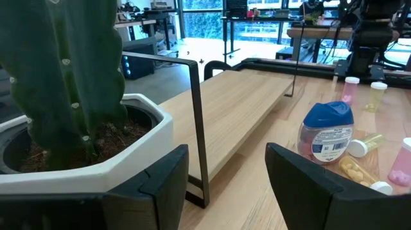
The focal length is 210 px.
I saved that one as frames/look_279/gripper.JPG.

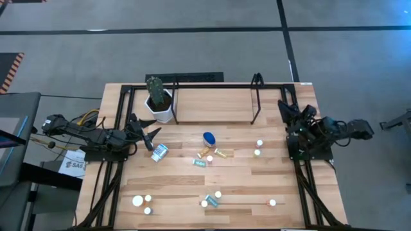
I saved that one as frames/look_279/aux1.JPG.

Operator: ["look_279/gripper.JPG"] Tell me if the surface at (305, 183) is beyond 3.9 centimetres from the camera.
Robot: yes
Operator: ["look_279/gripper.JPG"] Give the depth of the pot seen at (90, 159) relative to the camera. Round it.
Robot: roughly 15 centimetres
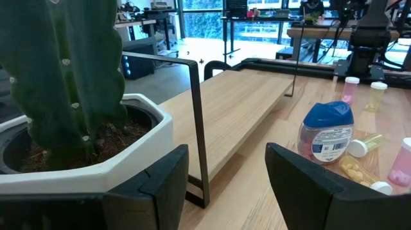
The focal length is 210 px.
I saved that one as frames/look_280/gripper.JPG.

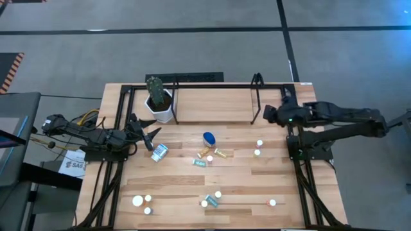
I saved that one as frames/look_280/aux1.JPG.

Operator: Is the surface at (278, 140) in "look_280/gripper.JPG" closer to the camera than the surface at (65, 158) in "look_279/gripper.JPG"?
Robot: no
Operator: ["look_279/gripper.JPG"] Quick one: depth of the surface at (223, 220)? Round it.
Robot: roughly 24 centimetres
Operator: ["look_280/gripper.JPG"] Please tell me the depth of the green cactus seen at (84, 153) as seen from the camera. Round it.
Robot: roughly 16 centimetres
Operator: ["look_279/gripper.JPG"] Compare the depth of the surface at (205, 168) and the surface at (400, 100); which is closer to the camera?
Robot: the surface at (205, 168)
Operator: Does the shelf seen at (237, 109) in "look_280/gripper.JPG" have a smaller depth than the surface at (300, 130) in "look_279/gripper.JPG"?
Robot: no
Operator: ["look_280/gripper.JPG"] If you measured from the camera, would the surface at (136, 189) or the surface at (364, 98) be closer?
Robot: the surface at (136, 189)
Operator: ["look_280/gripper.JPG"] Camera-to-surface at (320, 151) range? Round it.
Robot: roughly 30 centimetres
